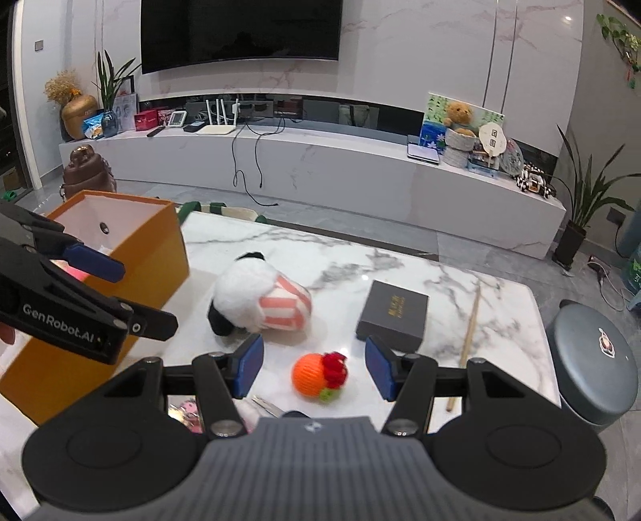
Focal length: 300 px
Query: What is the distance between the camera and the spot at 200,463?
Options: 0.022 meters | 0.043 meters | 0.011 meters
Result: 0.043 meters
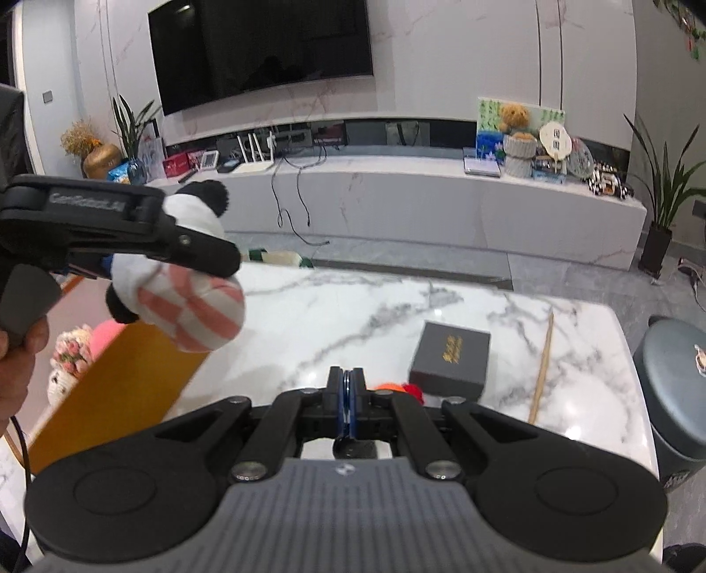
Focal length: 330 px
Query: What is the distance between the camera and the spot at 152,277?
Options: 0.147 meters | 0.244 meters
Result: 0.147 meters
